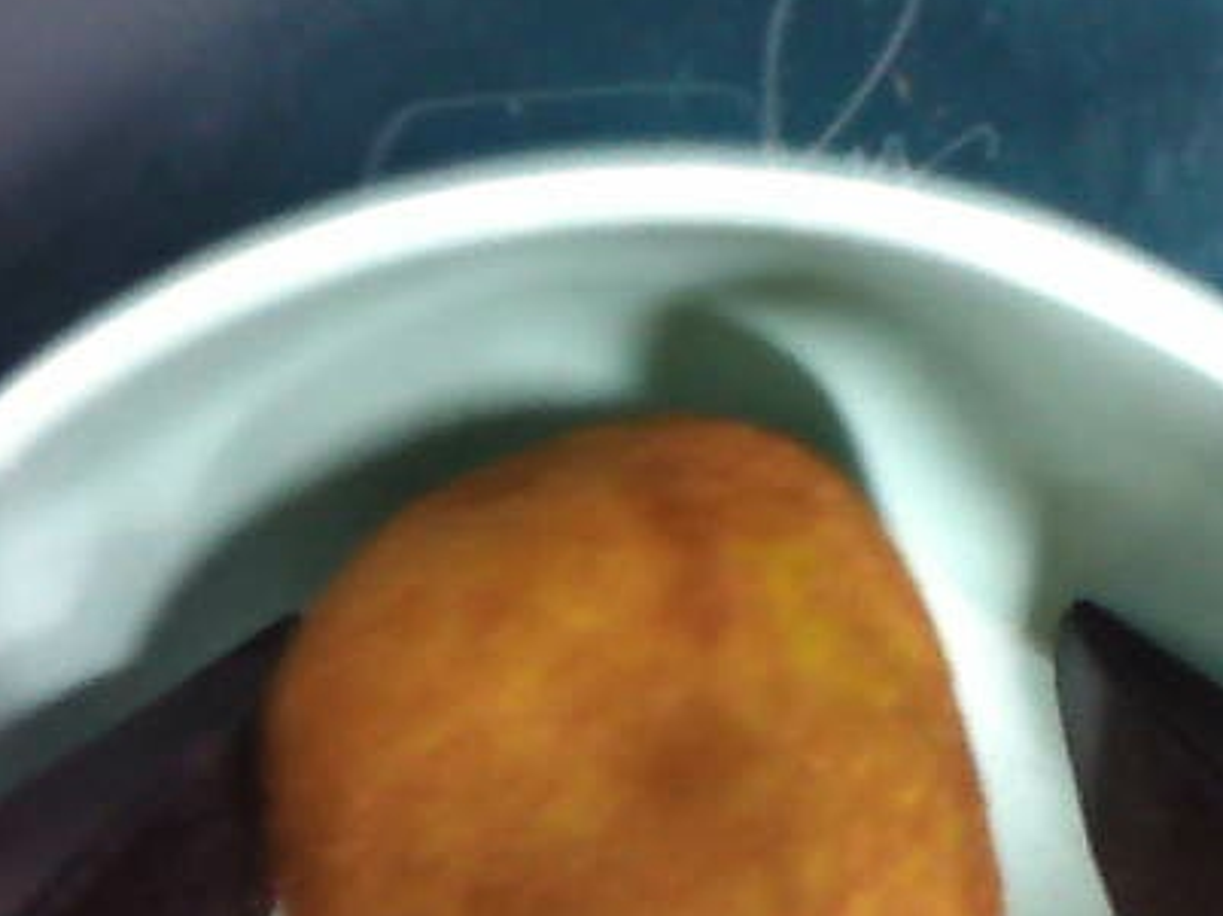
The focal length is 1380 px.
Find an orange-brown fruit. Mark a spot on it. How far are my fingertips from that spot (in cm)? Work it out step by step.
Where the fingertips would meet: pixel (703, 649), depth: about 12.3 cm
Orange-brown fruit: pixel (640, 747), depth: about 8.7 cm
Forward = object depth - fingertip depth = 8.7 - 12.3 = -3.6 cm
Right of the fingertips: about -0.4 cm
Down from the fingertips: about -0.3 cm
Distance = sqrt(forward^2 + right^2 + down^2) = sqrt((-3.6)^2 + (-0.4)^2 + (-0.3)^2) = 3.6 cm
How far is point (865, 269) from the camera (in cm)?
10.3
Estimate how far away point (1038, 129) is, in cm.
14.0
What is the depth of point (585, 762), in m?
0.087
